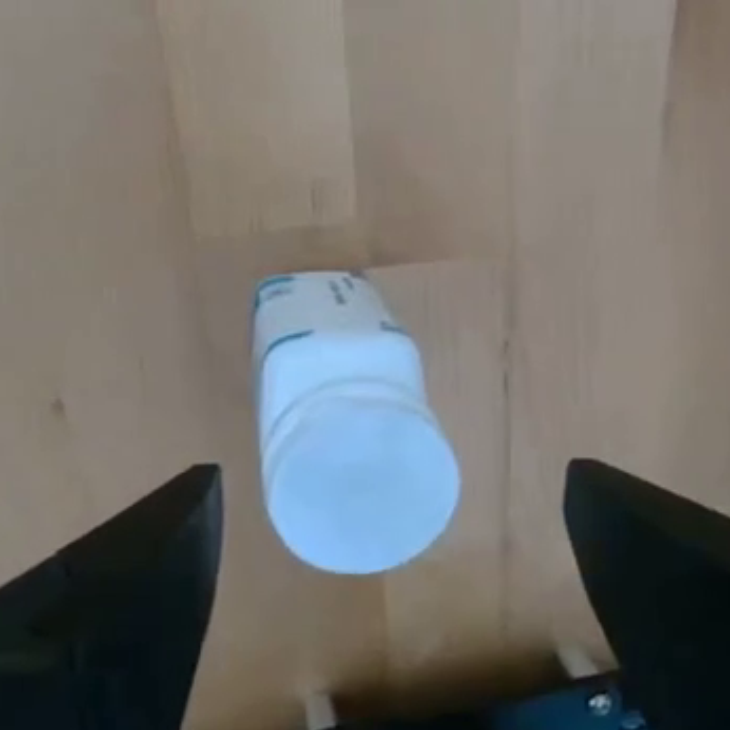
Give the horizontal offset in the image from the fingertips to the white bottle located at (357, 452).
=> Left: 7 mm.
Moving forward 50 mm along where it's aimed, does the hand stay short of the white bottle located at (357, 452)? Answer yes or no.
=> No.
